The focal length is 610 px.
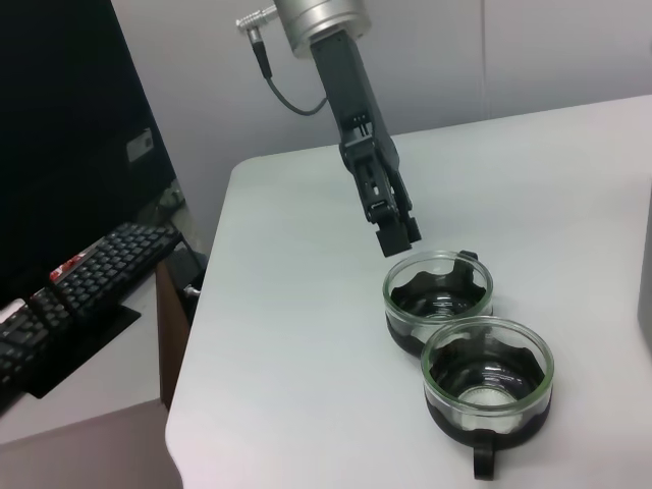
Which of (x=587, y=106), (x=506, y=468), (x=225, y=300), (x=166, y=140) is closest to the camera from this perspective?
(x=506, y=468)

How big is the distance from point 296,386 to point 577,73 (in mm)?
506

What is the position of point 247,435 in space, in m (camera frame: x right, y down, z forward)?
(-0.056, 0.124, 0.410)

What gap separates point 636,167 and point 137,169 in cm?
63.7

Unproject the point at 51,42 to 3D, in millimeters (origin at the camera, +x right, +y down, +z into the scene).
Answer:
(-317, -233, 705)

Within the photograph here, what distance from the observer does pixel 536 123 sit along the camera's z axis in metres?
0.682

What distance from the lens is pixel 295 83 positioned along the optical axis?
29.35 inches

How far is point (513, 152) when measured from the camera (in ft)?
2.107

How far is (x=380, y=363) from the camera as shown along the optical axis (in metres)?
0.440

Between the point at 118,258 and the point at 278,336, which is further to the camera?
the point at 118,258

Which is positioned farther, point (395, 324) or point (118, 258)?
point (118, 258)

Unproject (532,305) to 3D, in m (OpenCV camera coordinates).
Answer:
(0.148, 0.042, 0.458)

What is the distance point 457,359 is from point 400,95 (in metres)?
0.429

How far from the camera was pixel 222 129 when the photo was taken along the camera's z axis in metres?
0.792

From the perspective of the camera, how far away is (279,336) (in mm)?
482

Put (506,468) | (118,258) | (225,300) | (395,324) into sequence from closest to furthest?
1. (506,468)
2. (395,324)
3. (225,300)
4. (118,258)

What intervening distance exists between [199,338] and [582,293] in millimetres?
296

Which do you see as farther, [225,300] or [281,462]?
[225,300]

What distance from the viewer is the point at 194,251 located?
162.9 cm

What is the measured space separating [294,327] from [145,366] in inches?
14.49

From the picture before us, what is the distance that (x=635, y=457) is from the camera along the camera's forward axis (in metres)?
0.344

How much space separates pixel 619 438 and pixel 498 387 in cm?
7.3

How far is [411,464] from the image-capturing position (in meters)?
0.369
